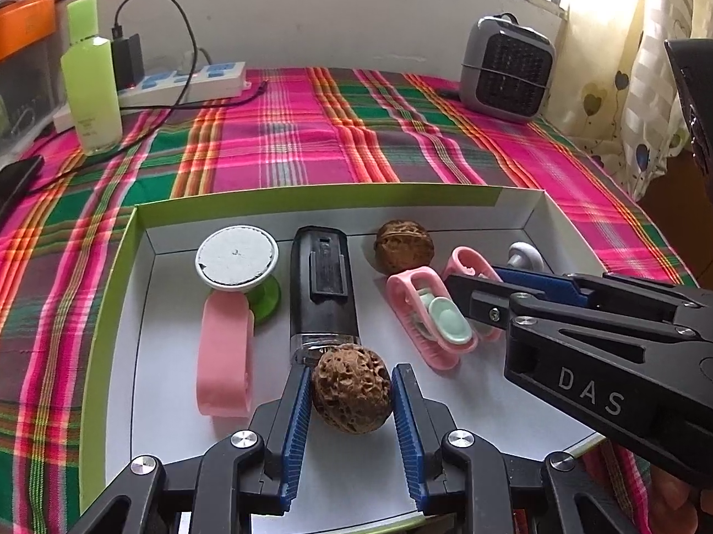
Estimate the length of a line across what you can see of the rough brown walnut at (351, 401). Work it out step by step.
True size ≈ 3.2 cm
Opposite edges: (348, 342), (354, 434)
Size in pixels = √((354 − 348)² + (434 − 342)²) = 92 px
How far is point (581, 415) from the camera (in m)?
0.06
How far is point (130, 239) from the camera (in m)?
0.13
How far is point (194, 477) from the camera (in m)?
0.07
